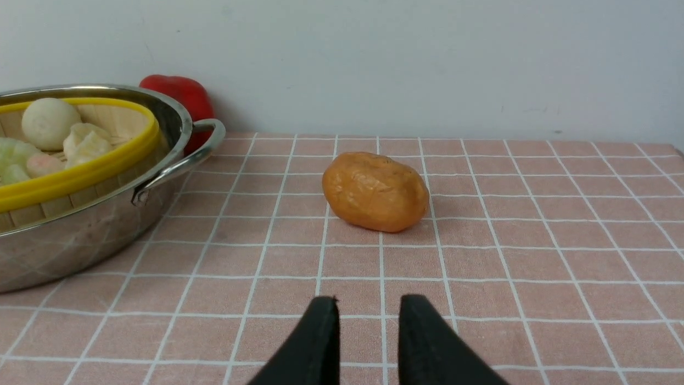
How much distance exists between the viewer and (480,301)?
12.50 inches

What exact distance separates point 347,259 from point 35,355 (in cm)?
20.0

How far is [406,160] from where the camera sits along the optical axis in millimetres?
470

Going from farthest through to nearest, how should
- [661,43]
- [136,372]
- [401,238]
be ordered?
[661,43], [401,238], [136,372]

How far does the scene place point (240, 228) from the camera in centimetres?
38.9

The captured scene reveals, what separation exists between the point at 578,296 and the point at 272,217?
227 millimetres

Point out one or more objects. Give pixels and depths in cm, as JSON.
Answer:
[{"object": "pot", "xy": [74, 238], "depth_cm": 31.0}]

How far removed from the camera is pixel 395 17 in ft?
1.52

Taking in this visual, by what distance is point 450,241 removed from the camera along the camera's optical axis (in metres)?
0.37

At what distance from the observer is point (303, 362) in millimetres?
84

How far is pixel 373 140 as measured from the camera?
505 millimetres

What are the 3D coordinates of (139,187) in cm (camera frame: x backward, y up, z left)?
(-31.7, 0.3, 12.8)

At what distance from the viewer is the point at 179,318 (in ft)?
1.03

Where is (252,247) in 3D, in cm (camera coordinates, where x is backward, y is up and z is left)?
(-36.8, -4.1, 6.6)

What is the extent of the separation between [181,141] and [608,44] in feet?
1.28

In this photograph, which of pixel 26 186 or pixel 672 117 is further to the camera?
pixel 672 117

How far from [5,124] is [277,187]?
0.770 feet
